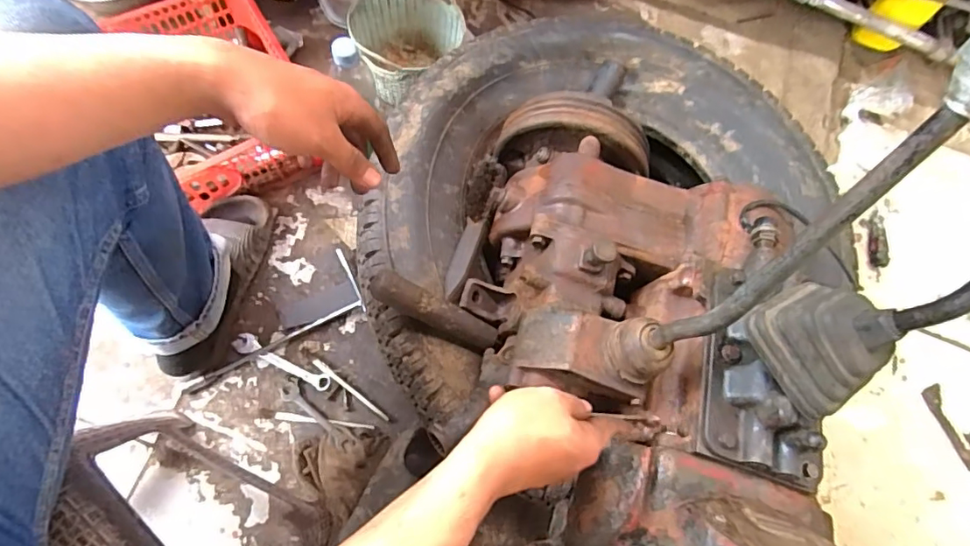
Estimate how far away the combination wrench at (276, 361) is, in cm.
79.9
